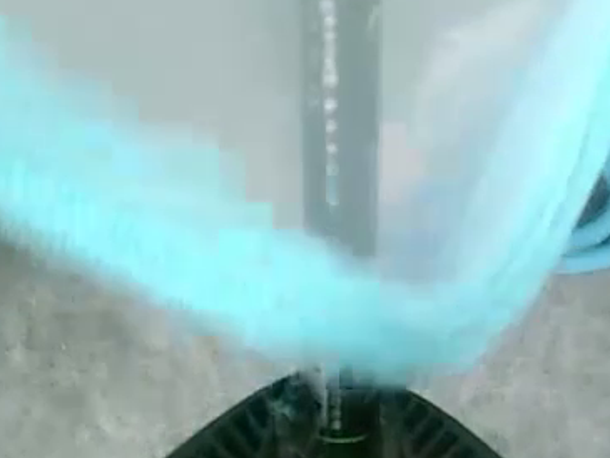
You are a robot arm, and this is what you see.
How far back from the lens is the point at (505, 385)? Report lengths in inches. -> About 8.3 inches
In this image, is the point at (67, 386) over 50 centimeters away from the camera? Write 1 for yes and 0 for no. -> 0
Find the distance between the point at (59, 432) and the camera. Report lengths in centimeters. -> About 23.3 centimeters
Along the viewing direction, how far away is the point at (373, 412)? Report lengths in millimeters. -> About 127 millimeters
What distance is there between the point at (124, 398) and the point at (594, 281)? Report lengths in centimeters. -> About 13.8 centimeters
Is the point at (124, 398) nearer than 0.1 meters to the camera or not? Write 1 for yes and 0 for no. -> 0
